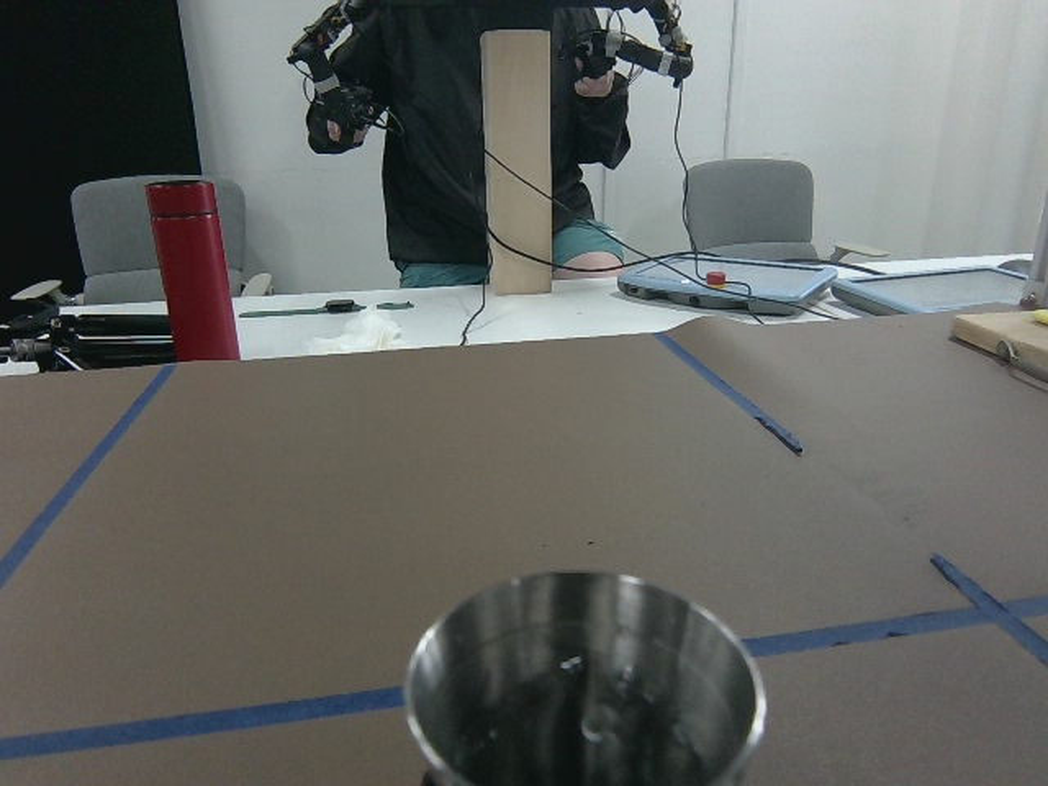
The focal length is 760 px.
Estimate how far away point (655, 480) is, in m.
0.411
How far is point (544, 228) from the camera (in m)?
1.233
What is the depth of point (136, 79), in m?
2.036
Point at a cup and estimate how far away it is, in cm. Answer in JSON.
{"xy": [559, 678], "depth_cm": 13.0}
